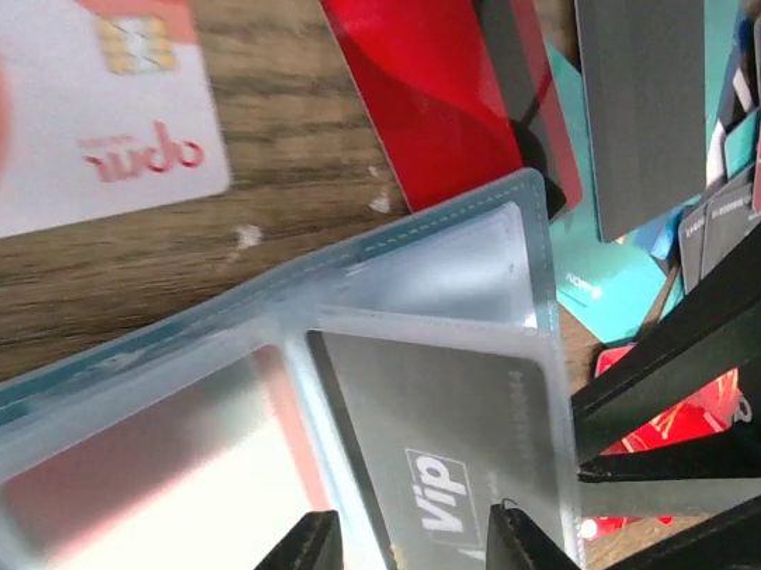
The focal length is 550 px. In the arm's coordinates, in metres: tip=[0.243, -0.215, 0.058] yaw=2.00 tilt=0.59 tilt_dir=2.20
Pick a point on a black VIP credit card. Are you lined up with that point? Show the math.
Black VIP credit card: at (442, 427)
Where the gripper would land: (324, 451)
Error right in the image ≈ 0.012 m
Error up in the image ≈ 0.014 m
Image right, in the arm's axes = (cos(yaw), sin(yaw)) = (cos(2.00), sin(2.00)) = (-0.416, 0.909)
Image up, in the arm's axes = (-sin(yaw), cos(yaw)) = (-0.909, -0.416)
Move = error right · image right + error up · image up = 0.012 · (-0.416, 0.909) + 0.014 · (-0.909, -0.416) = (-0.018, 0.005) m
Target = tip + move = (0.243, -0.215) + (-0.018, 0.005) = (0.225, -0.210) m
Length of the move = √((-0.018)² + 0.005²) = 0.019 m
Lined up (within 0.02 m)? 0.019 < 0.02, so yes
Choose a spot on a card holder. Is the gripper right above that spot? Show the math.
Card holder: at (134, 473)
Where the gripper would land: (324, 451)
Error right in the image ≈ -0.040 m
Error up in the image ≈ 0.009 m, after correcting for the viewing angle (in raw pixels, the point is below the landing spot)
Image right, in the arm's axes = (cos(yaw), sin(yaw)) = (cos(2.00), sin(2.00)) = (-0.416, 0.909)
Image up, in the arm's axes = (-sin(yaw), cos(yaw)) = (-0.909, -0.416)
Move = error right · image right + error up · image up = -0.040 · (-0.416, 0.909) + 0.009 · (-0.909, -0.416) = (0.008, -0.040) m
Target = tip + move = (0.243, -0.215) + (0.008, -0.040) = (0.251, -0.255) m
Length of the move = √(0.008² + (-0.040)²) = 0.041 m
Lined up (within 0.02 m)? 0.041 ≥ 0.02, so no
